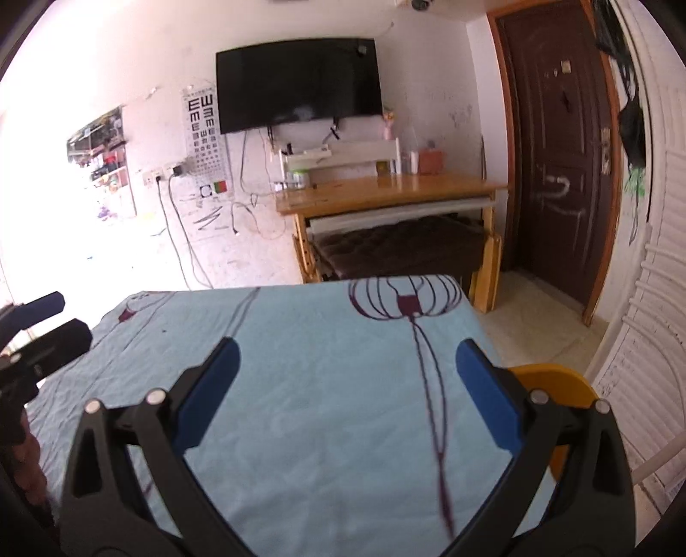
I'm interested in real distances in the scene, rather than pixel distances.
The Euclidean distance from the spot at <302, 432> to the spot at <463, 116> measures 209.9 centimetres.
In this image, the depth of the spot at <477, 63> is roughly 136.2 centimetres.
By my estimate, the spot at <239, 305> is 32.6 centimetres from the camera.
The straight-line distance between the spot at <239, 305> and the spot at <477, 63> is 224.3 centimetres.
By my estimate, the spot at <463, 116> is 158.6 centimetres from the camera.
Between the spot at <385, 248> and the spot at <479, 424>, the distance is 104.5 centimetres.
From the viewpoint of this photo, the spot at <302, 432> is 16.2 centimetres away.
